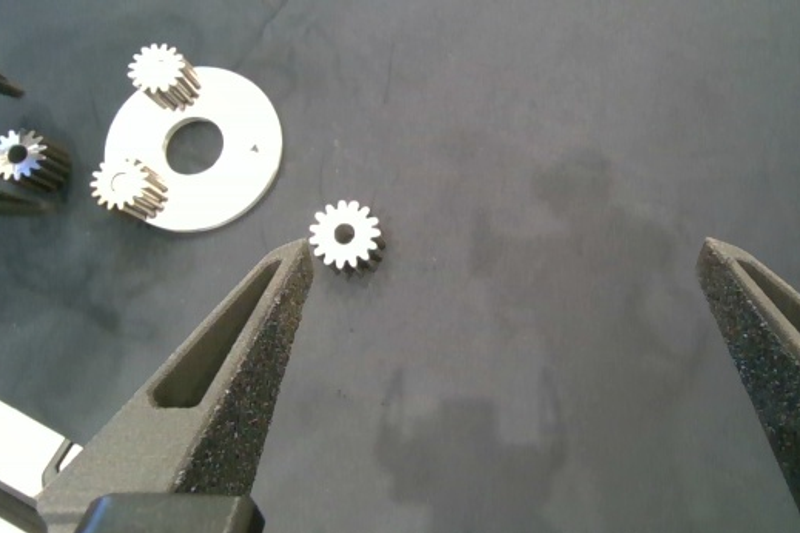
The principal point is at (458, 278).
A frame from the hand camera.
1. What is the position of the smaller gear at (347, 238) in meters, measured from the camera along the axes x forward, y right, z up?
(0.377, -0.084, 0.030)
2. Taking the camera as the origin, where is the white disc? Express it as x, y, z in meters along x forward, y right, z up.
(0.382, -0.188, 0.064)
